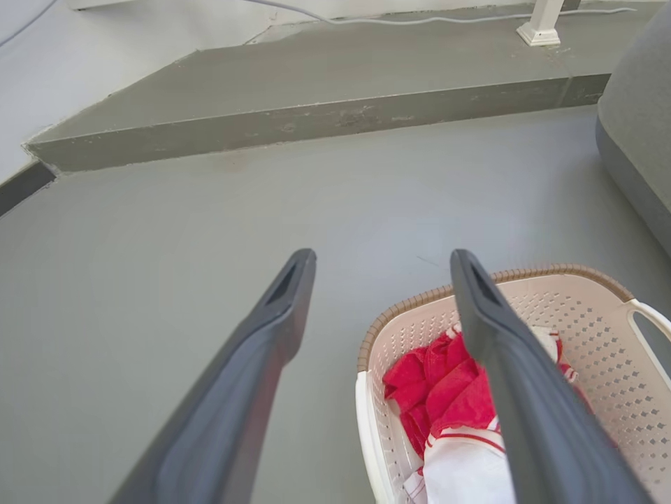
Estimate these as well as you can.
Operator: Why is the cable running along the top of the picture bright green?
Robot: It is not green; the cable is white.
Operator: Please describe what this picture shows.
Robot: Two dark gripper fingers extend over a grey floor and a light-coloured basket holding red and white fabric, with a raised grey ledge, a white post and a white cable in the background.
Operator: Estimate how far the spot at pixel [160, 92] lies from the white railing post at pixel [540, 27] in the physical scene. I need it in centimeters.
Robot: I get 77.4 cm.
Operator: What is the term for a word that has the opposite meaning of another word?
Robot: An antonym
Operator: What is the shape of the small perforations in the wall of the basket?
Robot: Small and round
Operator: Is it more than 100 cm from the camera to the white railing post at pixel [540, 27]?
Robot: No.
